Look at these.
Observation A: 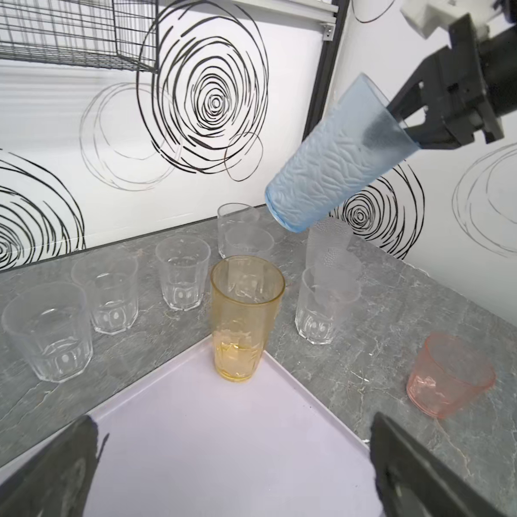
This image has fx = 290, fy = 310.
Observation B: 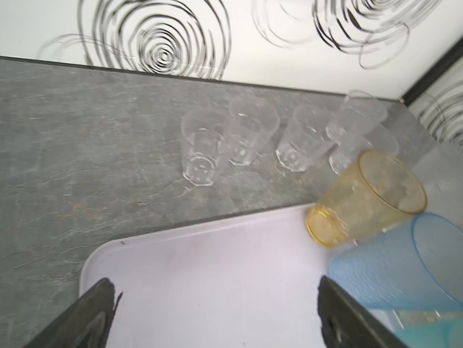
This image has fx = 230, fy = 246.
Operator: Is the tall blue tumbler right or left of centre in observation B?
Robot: Right.
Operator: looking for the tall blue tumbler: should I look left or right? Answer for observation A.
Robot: Right.
